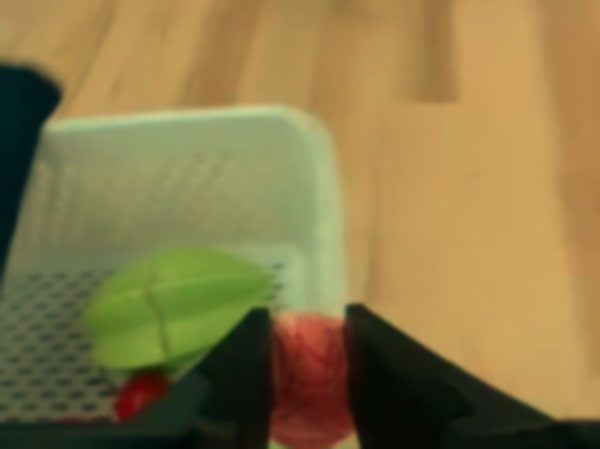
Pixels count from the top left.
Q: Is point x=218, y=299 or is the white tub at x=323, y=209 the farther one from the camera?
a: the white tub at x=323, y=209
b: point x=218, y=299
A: b
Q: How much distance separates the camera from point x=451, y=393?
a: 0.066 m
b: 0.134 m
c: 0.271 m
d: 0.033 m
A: a
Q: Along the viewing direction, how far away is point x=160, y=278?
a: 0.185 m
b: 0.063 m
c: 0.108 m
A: a
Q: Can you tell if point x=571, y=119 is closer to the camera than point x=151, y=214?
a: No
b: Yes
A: a
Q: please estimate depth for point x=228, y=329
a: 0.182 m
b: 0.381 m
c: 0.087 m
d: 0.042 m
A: a
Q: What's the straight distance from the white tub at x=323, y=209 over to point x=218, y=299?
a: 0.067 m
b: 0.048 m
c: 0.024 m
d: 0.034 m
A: a
